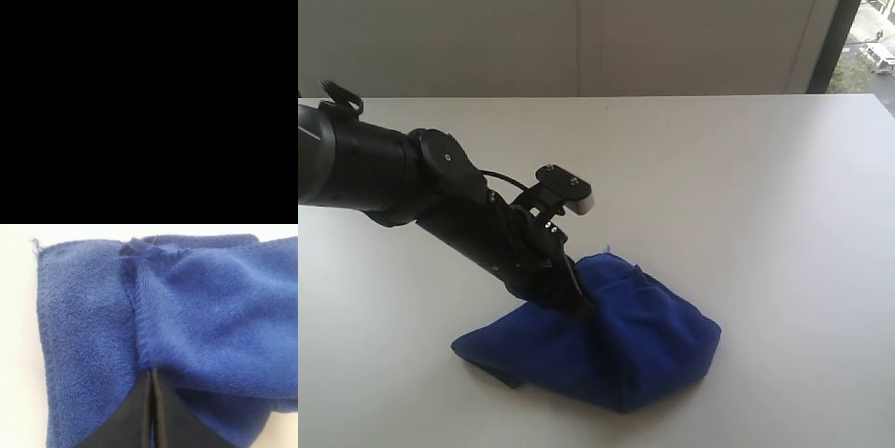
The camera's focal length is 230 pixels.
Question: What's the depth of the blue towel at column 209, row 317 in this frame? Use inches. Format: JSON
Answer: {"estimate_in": 5}

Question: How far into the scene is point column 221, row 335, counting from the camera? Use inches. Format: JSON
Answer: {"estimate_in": 5}

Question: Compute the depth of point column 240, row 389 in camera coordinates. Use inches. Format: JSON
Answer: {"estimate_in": 5}

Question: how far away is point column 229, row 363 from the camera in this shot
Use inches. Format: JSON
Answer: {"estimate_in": 5}

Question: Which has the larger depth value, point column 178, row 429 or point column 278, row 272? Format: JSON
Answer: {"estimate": "point column 278, row 272"}

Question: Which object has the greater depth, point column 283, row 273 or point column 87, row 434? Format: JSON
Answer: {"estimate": "point column 283, row 273"}

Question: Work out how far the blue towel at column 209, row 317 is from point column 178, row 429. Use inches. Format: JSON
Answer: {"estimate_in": 3}

